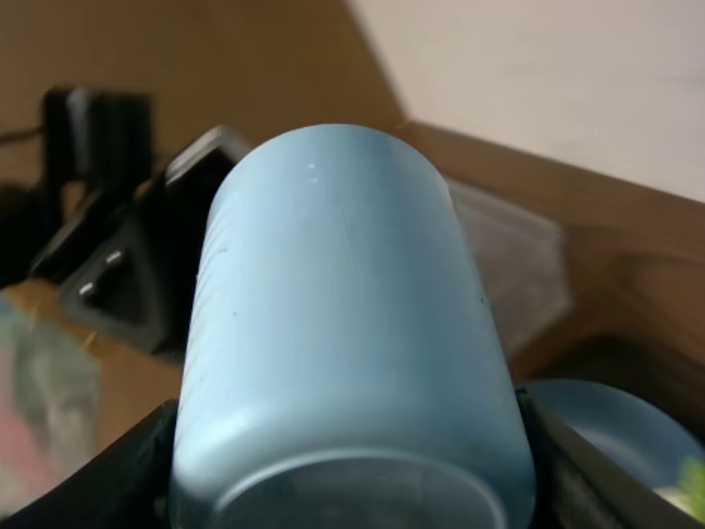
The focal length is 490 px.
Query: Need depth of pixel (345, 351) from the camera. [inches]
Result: 2.8
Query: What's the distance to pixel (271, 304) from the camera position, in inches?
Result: 3.1
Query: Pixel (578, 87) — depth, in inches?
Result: 21.4
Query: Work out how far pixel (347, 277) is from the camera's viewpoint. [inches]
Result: 3.1
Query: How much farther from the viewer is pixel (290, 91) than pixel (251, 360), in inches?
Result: 32.7
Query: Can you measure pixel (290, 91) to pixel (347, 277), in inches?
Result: 35.1
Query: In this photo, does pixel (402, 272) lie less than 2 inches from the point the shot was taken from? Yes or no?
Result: no
